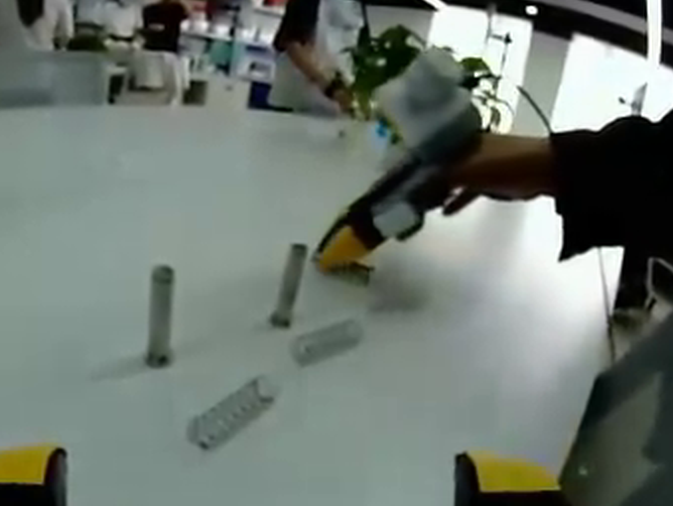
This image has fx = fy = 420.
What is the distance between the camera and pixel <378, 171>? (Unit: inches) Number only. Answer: 34.2
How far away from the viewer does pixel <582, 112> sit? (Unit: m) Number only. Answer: 3.906
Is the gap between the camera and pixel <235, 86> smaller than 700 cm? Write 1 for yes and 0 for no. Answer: 1
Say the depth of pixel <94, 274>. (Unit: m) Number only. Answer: 0.273
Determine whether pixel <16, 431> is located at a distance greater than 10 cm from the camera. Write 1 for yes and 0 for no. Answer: 1
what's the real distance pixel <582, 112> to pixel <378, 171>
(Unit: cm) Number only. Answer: 428.2
